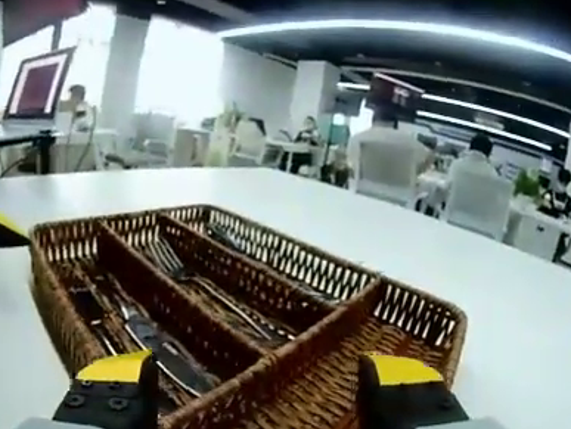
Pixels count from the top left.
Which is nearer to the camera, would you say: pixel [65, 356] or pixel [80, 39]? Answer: The nearer one is pixel [65, 356].
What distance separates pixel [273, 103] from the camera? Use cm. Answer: Approximately 544.5 cm.
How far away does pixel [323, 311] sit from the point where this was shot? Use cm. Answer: Somewhere near 23.5 cm.
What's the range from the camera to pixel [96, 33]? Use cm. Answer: It's 300.6 cm away.
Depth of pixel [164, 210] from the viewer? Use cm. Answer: The camera is 35.9 cm from pixel [164, 210].
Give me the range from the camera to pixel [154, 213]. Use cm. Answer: 34.6 cm from the camera.
